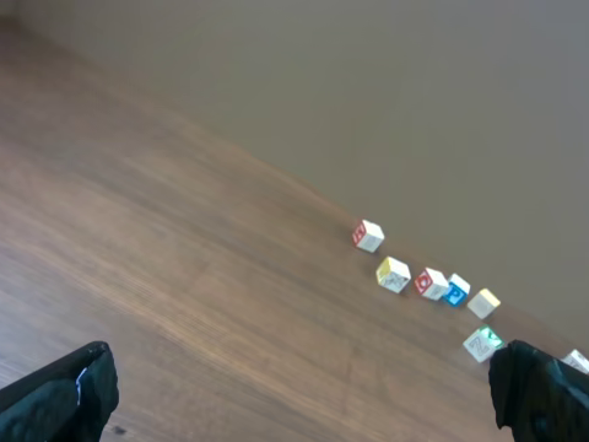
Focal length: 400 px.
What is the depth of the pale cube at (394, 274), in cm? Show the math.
Physical size ≈ 4.0 cm
Opposite edges: (379, 267), (408, 282)
Apparent size = √((408 - 379)² + (282 - 267)²) = 33 px
Distance from the camera = focal length · physical size / apparent size = 400 · 4.0 / 33 = 48.5 cm
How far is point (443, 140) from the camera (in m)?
0.571
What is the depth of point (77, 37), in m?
0.593
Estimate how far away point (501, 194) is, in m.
0.591
